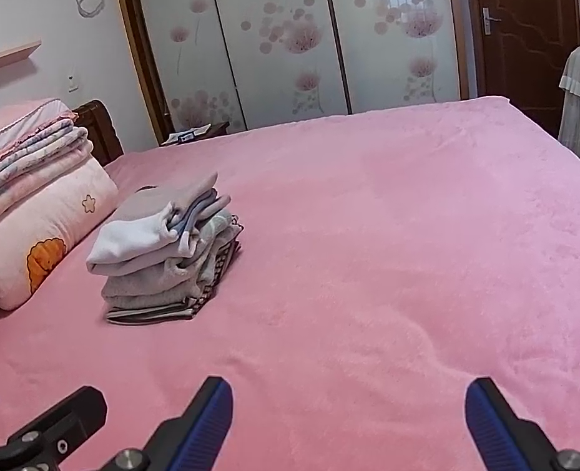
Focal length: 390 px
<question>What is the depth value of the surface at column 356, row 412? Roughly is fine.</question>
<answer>~0.40 meters</answer>
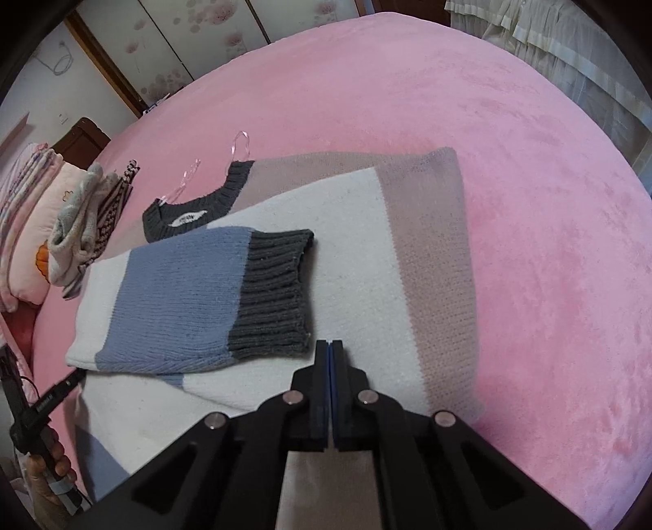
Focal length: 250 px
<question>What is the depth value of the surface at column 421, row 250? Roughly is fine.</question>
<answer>~0.13 meters</answer>
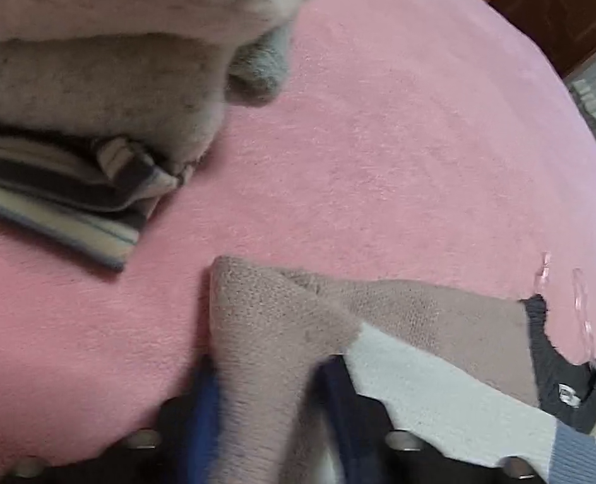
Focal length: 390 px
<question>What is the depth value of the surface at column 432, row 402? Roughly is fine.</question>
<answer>~0.13 meters</answer>
